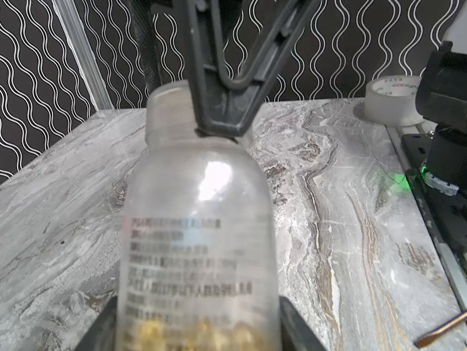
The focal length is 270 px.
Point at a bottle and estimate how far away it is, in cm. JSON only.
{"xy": [197, 347], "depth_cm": 6.3}
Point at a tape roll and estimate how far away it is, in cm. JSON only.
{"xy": [390, 92], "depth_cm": 45.3}
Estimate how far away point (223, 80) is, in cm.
7.6
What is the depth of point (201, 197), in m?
0.072
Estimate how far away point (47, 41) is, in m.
0.684
